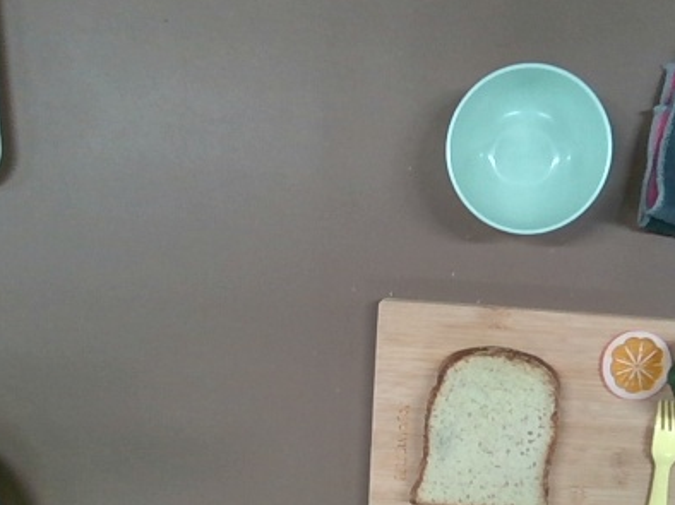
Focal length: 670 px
Find the green bowl. Give the pixel, then the depth in cm.
(x=528, y=149), 51.7 centimetres
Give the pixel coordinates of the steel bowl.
not in view
